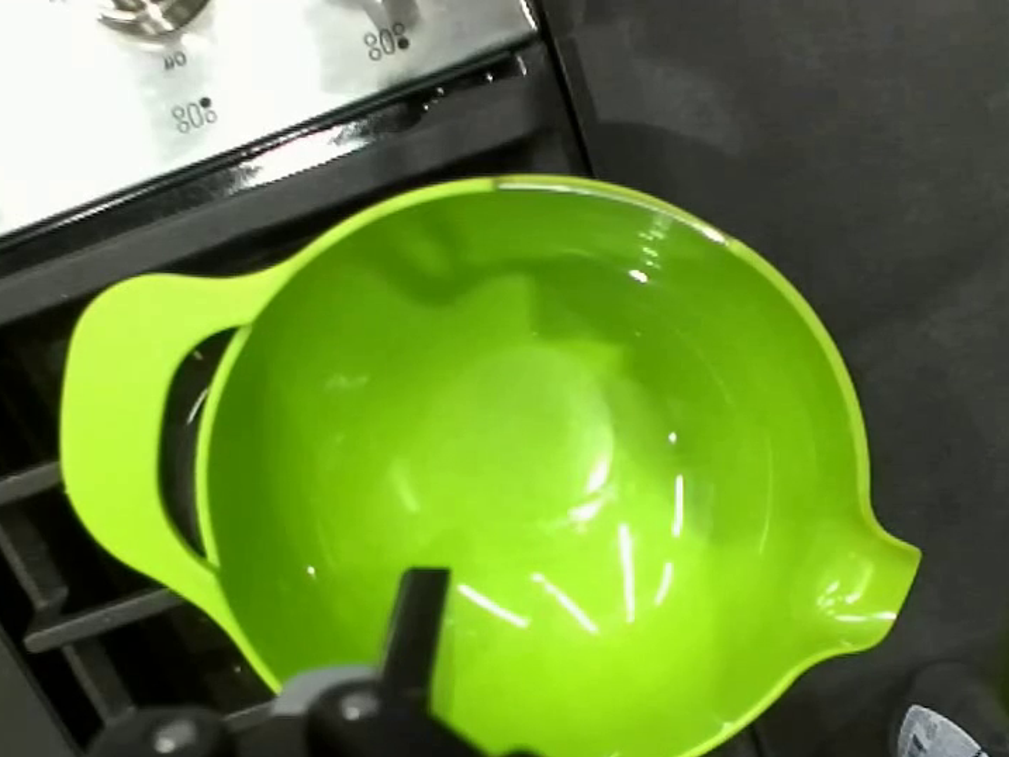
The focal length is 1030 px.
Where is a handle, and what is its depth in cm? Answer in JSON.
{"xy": [154, 314], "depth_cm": 27.5}
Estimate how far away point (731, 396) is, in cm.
31.8
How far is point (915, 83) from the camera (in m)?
0.432
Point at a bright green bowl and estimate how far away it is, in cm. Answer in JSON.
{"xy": [535, 403], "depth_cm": 35.7}
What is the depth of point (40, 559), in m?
0.408
